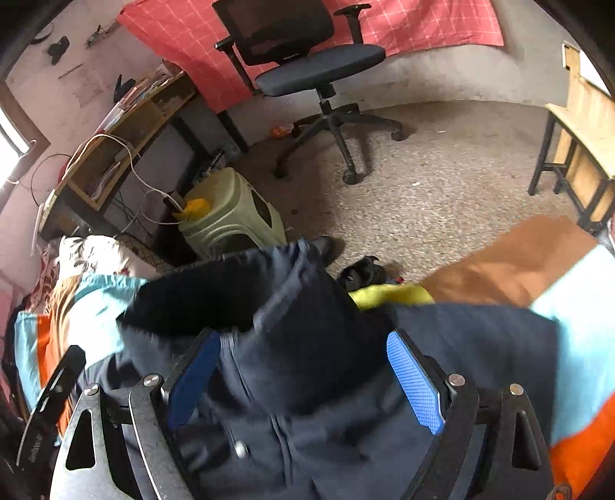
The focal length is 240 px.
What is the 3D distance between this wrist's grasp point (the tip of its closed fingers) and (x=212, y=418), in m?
0.14

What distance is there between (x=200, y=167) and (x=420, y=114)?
55.17 inches

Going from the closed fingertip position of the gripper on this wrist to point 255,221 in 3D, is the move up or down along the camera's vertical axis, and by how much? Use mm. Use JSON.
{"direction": "up", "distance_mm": 174}

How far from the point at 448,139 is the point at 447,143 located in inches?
1.50

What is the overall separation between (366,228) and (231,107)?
3.662ft

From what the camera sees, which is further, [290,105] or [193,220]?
[290,105]

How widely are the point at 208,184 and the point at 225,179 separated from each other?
6.8cm

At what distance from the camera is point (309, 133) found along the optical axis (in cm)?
99.2

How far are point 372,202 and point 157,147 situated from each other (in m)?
1.21

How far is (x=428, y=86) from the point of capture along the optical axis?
0.94m

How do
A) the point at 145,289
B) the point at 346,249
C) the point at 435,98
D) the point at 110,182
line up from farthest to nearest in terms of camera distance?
the point at 435,98 > the point at 346,249 > the point at 110,182 > the point at 145,289

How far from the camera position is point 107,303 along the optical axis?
0.28m

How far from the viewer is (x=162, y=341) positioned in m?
0.16

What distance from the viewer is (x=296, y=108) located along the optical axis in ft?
3.86

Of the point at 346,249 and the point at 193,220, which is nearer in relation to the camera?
the point at 193,220

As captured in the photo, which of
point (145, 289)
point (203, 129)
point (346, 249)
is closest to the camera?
point (145, 289)

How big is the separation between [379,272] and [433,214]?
0.33 m

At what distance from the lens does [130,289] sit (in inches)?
13.19

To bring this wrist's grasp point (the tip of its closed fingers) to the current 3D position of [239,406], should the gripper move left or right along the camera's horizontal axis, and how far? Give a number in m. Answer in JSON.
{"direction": "left", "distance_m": 0.056}

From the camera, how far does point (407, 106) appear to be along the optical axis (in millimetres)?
1074

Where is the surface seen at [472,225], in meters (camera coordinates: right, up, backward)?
(0.588, 0.142, -0.665)

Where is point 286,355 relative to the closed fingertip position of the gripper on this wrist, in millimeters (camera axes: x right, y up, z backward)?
(-12, -22, -18)

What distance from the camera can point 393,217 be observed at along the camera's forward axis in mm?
791

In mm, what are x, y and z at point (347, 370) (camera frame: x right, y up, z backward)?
(32, -77, -162)

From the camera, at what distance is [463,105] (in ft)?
3.08

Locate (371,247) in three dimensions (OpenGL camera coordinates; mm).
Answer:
(226, 65, -770)
